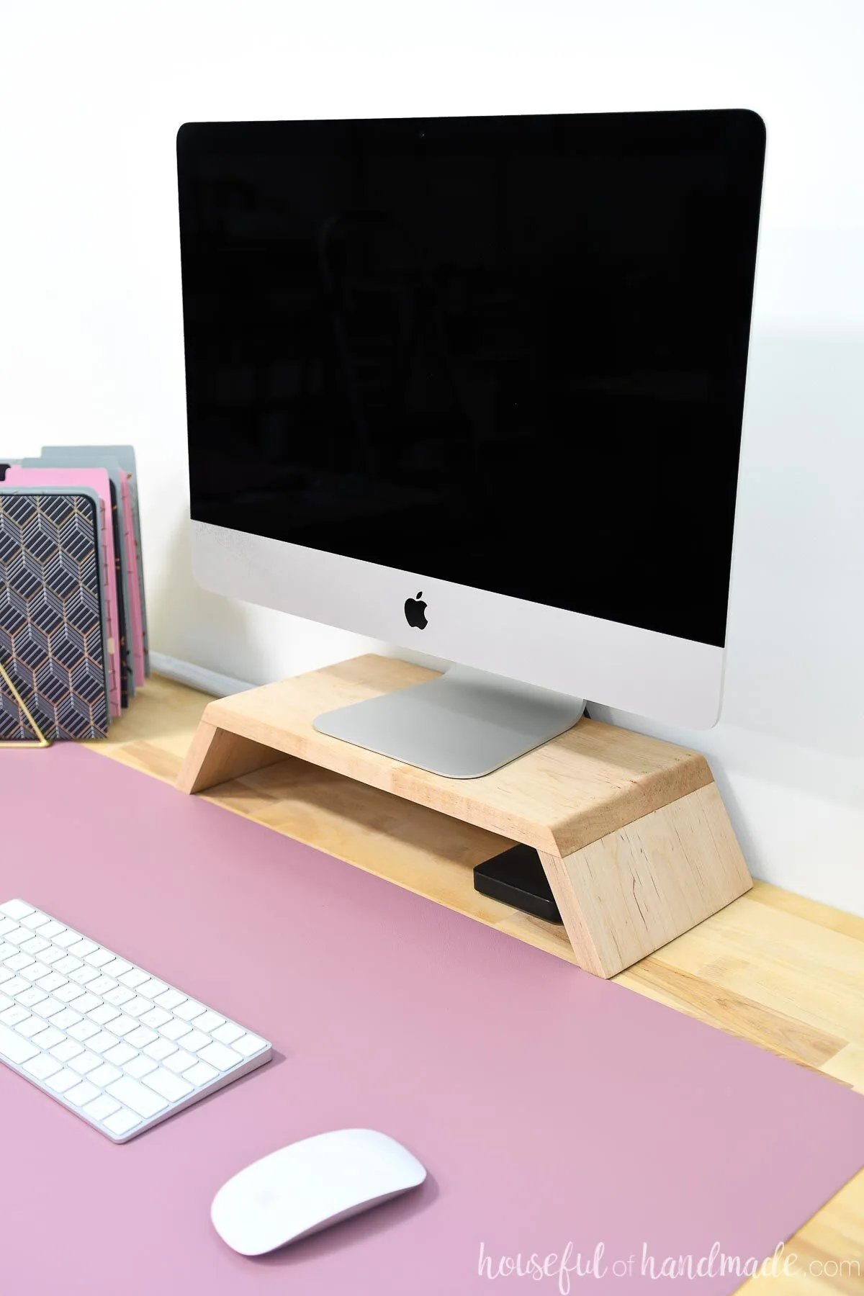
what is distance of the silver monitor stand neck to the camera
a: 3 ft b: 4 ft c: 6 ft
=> b
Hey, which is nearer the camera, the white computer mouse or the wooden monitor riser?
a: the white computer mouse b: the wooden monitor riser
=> a
